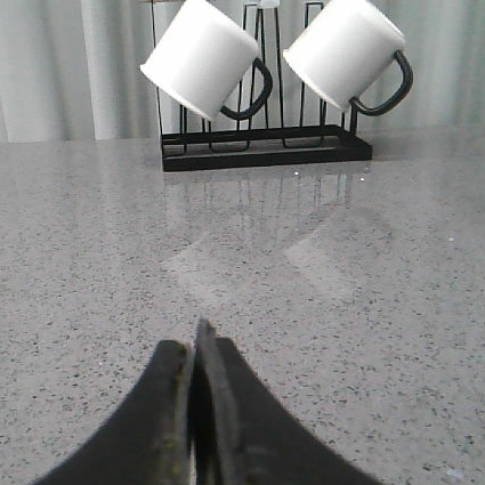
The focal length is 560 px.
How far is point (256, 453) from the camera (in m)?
0.072
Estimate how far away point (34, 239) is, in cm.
43.5
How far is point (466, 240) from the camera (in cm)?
39.7
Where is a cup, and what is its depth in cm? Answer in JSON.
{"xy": [204, 51], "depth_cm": 52.1}
